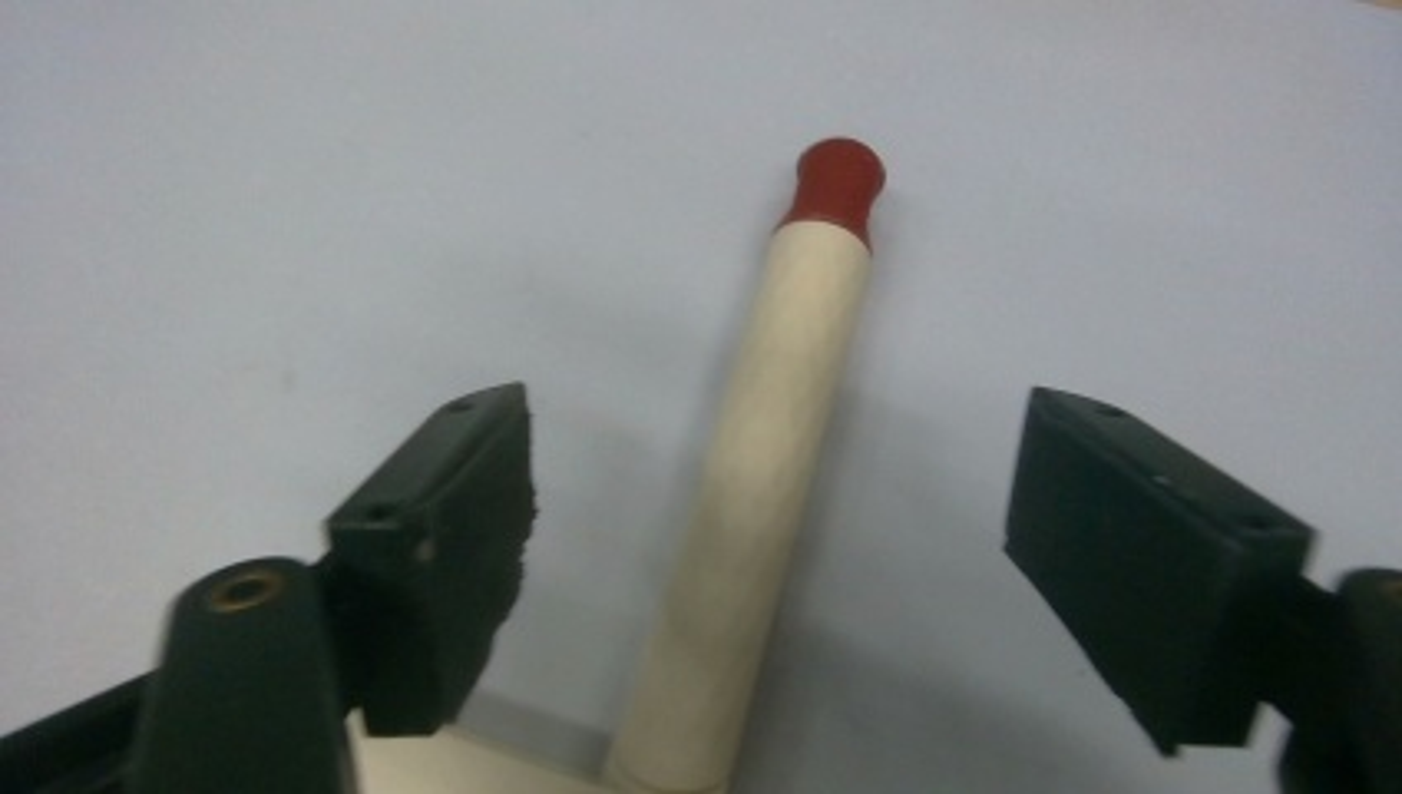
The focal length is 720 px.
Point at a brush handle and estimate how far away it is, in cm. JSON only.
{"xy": [682, 722], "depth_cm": 12.1}
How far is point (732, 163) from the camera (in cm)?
19.3
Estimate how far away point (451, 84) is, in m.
0.206
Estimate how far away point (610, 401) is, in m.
0.159
